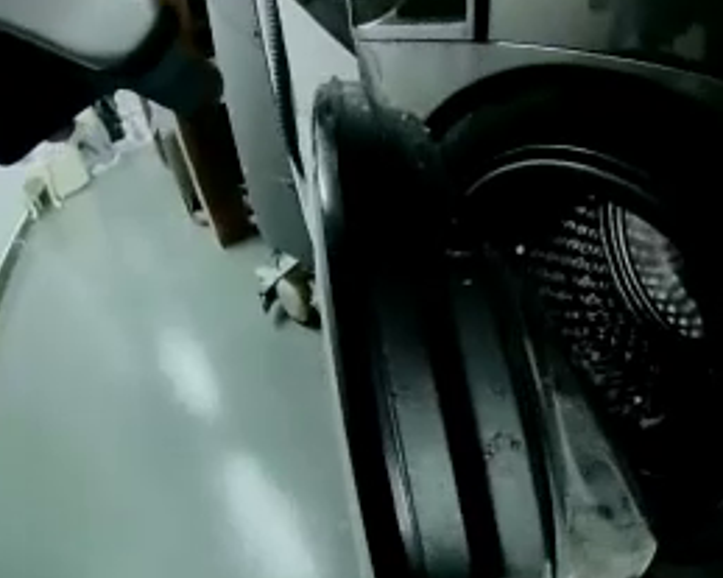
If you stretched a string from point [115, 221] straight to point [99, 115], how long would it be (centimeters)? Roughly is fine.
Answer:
223 cm
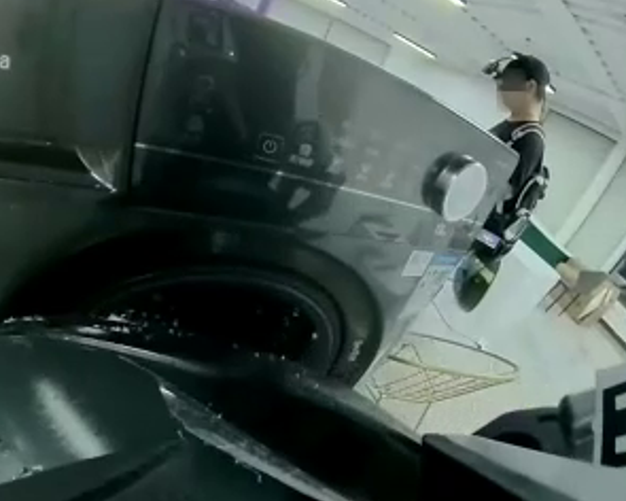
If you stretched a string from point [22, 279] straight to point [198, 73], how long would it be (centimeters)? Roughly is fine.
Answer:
20 cm
